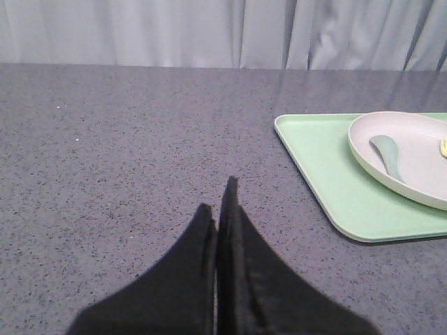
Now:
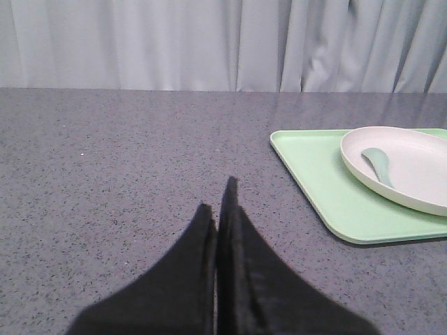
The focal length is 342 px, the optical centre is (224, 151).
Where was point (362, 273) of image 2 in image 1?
[366, 273]
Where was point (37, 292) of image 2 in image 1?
[30, 293]
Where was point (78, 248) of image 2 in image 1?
[72, 245]
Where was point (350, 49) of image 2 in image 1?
[362, 24]
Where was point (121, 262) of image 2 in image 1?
[118, 260]
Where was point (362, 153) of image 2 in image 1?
[371, 141]
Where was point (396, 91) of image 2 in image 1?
[407, 69]
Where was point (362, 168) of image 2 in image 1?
[369, 158]
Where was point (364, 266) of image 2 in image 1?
[369, 266]
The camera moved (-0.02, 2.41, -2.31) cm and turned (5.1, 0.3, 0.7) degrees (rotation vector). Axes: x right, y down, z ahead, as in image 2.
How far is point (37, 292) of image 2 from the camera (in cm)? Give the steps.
Same point in image 1: (30, 293)
Lens distortion: small
Without the rotation = (30, 293) rotated by (-5.1, -0.3, -0.7) degrees = (21, 333)
Shift in y = 333 - 292 = 41 px
Pixels from centre = 333 - 151 = 182 px
Depth = (focal length · move down - pixels from centre · move ahead) / shift = (342 · 2.41 - 182 · (-2.31)) / 41 = (824.22 - (-420.42)) / 41 = 1244.64 / 41 = 30.4 cm
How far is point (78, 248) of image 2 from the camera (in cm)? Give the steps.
Same point in image 1: (72, 245)
Lens distortion: small
Without the rotation = (72, 245) rotated by (-5.1, -0.3, -0.7) degrees = (67, 281)
Shift in y = 281 - 248 = 33 px
Pixels from centre = 281 - 151 = 130 px
Depth = (focal length · move down - pixels from centre · move ahead) / shift = (342 · 2.41 - 130 · (-2.31)) / 33 = (824.22 - (-300.3)) / 33 = 1124.52 / 33 = 34.1 cm
